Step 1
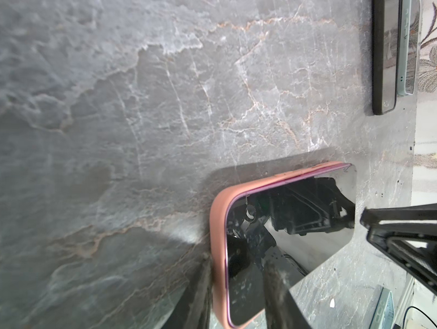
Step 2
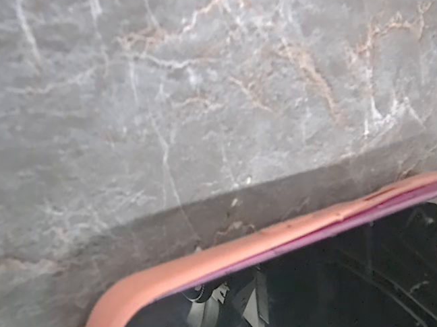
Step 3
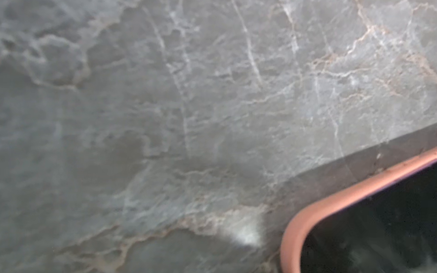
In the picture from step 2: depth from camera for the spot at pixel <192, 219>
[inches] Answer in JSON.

{"estimate_in": 4.2}

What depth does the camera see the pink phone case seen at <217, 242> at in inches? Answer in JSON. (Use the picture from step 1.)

{"estimate_in": 3.5}

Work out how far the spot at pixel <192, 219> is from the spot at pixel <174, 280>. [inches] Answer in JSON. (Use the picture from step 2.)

{"estimate_in": 0.8}

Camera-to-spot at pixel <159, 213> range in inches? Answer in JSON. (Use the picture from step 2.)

{"estimate_in": 3.9}

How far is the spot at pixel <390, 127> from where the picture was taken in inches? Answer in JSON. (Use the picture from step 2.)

{"estimate_in": 6.3}

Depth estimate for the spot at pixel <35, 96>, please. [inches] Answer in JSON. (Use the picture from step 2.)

{"estimate_in": 3.2}

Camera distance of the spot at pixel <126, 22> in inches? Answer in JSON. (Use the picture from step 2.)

{"estimate_in": 3.7}

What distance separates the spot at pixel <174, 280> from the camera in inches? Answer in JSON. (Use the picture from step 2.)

{"estimate_in": 3.5}

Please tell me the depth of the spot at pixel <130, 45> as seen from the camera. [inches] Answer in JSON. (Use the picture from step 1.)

{"estimate_in": 2.9}

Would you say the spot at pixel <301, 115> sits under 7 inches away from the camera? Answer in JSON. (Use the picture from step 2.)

{"estimate": true}

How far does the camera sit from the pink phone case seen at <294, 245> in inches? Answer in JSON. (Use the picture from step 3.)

{"estimate_in": 3.8}

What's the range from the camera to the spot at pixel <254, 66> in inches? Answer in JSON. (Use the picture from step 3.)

{"estimate_in": 3.5}

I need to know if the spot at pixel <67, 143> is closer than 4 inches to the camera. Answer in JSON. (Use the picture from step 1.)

{"estimate": true}

